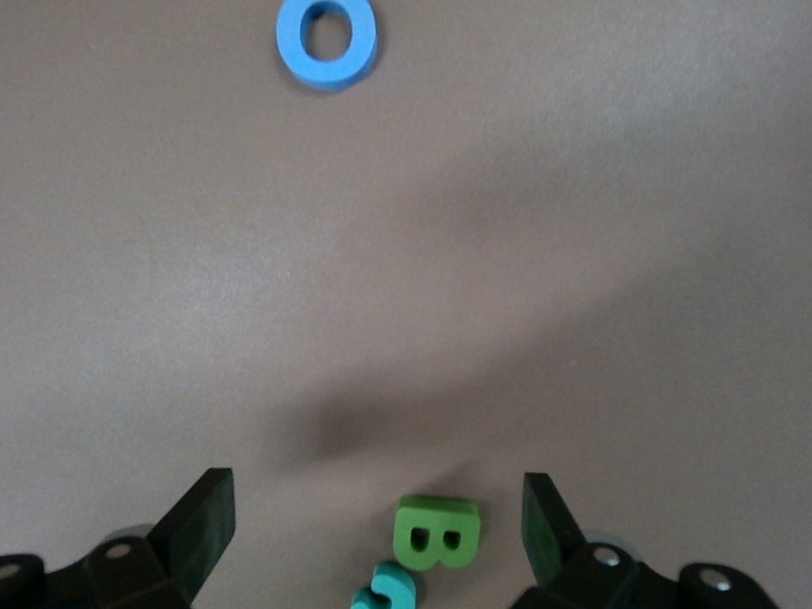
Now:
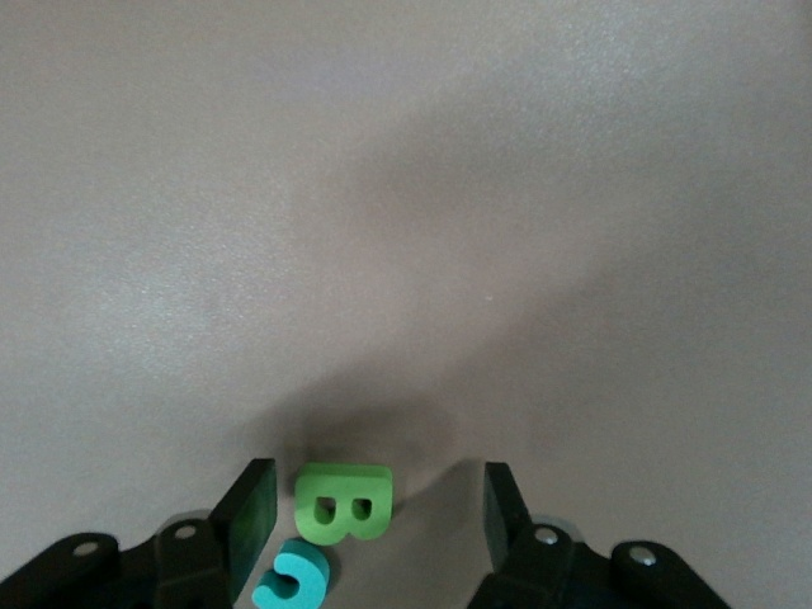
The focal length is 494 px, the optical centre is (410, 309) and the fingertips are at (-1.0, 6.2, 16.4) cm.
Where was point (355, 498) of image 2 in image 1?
[447, 530]
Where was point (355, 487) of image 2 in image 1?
[447, 521]
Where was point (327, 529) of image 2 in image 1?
[421, 556]
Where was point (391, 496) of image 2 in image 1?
[478, 530]
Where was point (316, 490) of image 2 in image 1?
[412, 521]
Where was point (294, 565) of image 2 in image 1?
[388, 585]
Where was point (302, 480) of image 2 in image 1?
[401, 512]
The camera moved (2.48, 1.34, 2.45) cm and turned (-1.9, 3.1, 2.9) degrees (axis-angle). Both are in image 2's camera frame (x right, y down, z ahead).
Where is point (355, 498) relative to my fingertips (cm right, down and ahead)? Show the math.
In image 1: (447, 530)
Lens distortion: small
Corrected for the turn = (447, 530) rotated by (1.9, -3.1, -2.9) degrees = (430, 509)
Disparity in x = 430 - 355 = 75 px
Pixels from centre = 430 - 410 = 20 px
Depth = (focal length * move right - pixels from centre * move ahead) / disparity = (494 * 2.48 - 20 * 2.45) / 75 = (1225.12 - 49) / 75 = 1176.12 / 75 = 15.7 cm
Right of the camera = (x - centre x) * depth / focal length = (355 - 410) * 15.7 / 494 = -1.7 cm
Down from the camera = (y - centre y) * depth / focal length = (498 - 309) * 15.7 / 494 = 6.0 cm
Offset = (right, down, depth) - fingertips = (-1.7, 6.0, 15.7) - (-1.0, 6.2, 16.4) = (-0.7, -0.2, -0.7) cm
If I closed now, would that point be between the fingertips? yes
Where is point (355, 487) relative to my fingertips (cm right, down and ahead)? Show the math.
In image 1: (447, 521)
Lens distortion: small
Corrected for the turn = (447, 521) rotated by (1.9, -3.1, -2.9) degrees = (430, 500)
Disparity in x = 430 - 355 = 75 px
Pixels from centre = 430 - 410 = 20 px
Depth = (focal length * move right - pixels from centre * move ahead) / disparity = (494 * 2.48 - 20 * 2.45) / 75 = (1225.12 - 49) / 75 = 1176.12 / 75 = 15.7 cm
Right of the camera = (x - centre x) * depth / focal length = (355 - 410) * 15.7 / 494 = -1.7 cm
Down from the camera = (y - centre y) * depth / focal length = (487 - 309) * 15.7 / 494 = 5.7 cm
Offset = (right, down, depth) - fingertips = (-1.7, 5.7, 15.7) - (-1.0, 6.2, 16.4) = (-0.7, -0.5, -0.7) cm
If I closed now, would that point be between the fingertips? yes
